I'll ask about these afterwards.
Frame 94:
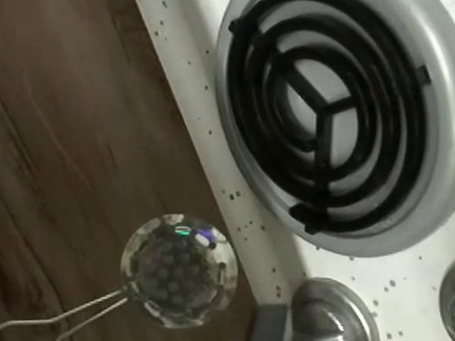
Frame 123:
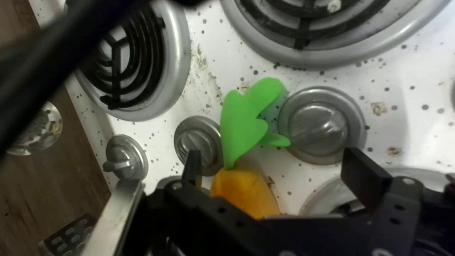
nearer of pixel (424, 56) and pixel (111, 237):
Pixel (111, 237)
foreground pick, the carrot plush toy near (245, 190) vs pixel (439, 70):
Pixel (439, 70)
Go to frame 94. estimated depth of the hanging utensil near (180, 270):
31 cm
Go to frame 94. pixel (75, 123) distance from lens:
38 cm
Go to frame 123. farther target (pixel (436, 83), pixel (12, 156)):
Pixel (12, 156)
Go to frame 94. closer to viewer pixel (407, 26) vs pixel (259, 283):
Pixel (407, 26)
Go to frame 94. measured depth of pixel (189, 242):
31 cm
